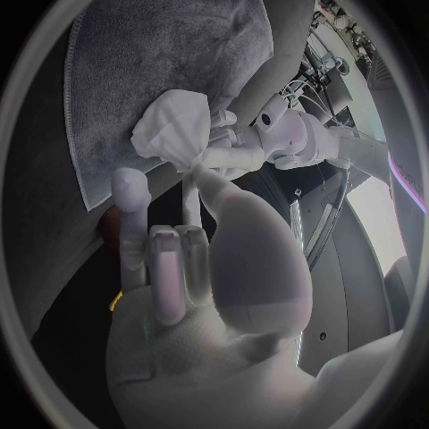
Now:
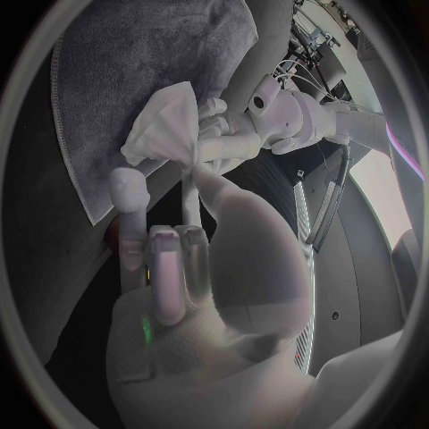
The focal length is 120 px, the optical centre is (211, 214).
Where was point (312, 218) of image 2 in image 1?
[306, 238]
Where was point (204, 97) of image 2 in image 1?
[215, 102]
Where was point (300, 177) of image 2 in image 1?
[297, 196]
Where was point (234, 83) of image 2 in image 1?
[245, 94]
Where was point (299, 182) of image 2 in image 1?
[296, 201]
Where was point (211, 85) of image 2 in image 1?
[223, 91]
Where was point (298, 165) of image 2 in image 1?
[296, 185]
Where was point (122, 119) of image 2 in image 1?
[133, 105]
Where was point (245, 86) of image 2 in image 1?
[254, 98]
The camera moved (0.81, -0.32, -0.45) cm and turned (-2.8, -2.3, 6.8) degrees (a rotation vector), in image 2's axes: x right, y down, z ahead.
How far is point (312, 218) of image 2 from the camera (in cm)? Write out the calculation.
Same point in image 1: (306, 238)
Lens distortion: too large to triangulate
Depth by eye ≈ 159.9 cm
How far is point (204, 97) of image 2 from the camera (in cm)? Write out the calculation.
Same point in image 1: (215, 102)
Lens distortion: too large to triangulate
Depth by eye ≈ 20.8 cm
